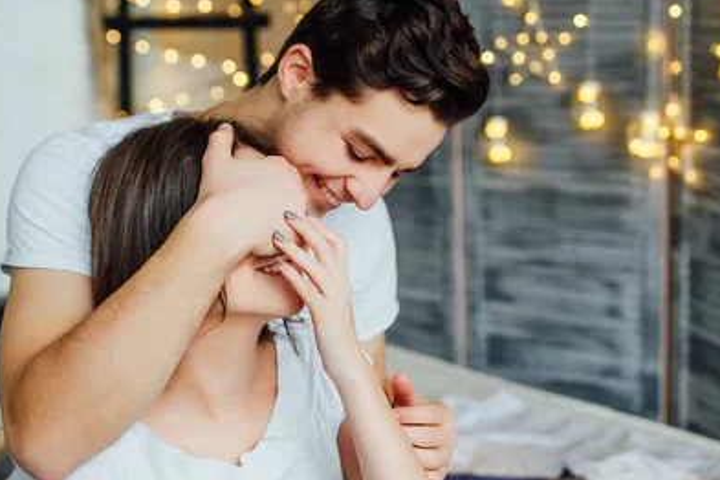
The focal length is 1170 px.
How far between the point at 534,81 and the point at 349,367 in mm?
2123

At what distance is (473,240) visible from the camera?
3552 mm

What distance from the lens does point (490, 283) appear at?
3.54m

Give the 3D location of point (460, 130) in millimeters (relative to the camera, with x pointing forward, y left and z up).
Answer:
(3486, -300, 324)

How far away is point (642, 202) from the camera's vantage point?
310 cm

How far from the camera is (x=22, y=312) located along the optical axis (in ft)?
4.67

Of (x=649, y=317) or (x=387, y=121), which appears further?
(x=649, y=317)

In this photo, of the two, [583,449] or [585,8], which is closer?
[583,449]

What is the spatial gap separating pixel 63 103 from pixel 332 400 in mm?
2813

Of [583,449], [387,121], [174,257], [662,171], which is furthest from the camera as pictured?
[662,171]

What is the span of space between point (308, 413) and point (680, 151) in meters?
1.78

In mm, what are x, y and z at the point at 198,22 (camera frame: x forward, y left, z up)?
(3975, 545, 734)

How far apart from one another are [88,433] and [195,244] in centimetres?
23

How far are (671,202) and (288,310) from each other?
195 centimetres

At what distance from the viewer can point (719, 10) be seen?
9.12 feet

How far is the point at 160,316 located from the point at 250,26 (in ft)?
9.29

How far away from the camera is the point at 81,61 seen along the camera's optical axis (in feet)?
13.5

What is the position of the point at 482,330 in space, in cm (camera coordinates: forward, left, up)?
(359, -38, -28)

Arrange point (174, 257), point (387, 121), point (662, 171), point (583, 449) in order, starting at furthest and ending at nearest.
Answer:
point (662, 171) > point (583, 449) > point (387, 121) > point (174, 257)

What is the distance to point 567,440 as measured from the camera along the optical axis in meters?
2.64

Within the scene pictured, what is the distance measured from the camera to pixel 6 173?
397 centimetres

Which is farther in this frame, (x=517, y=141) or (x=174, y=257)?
(x=517, y=141)

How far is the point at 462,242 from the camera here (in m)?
3.59
